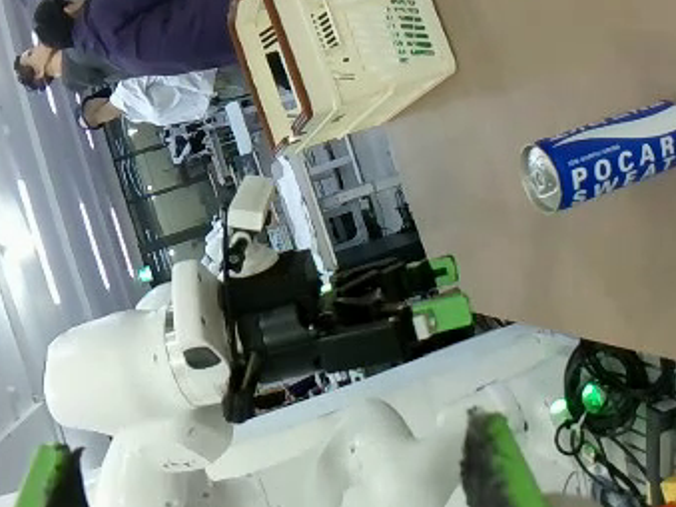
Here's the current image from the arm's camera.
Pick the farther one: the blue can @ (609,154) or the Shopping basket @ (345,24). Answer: The Shopping basket
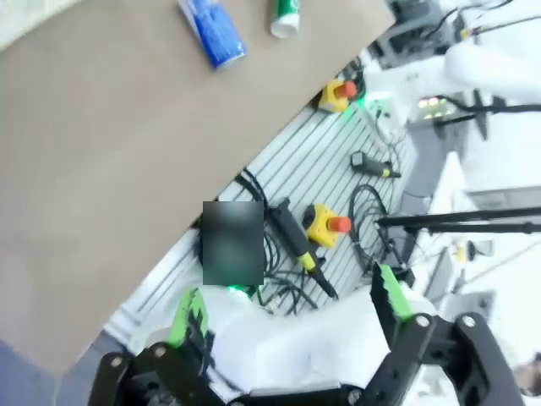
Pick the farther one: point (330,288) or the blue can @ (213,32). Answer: Point (330,288)
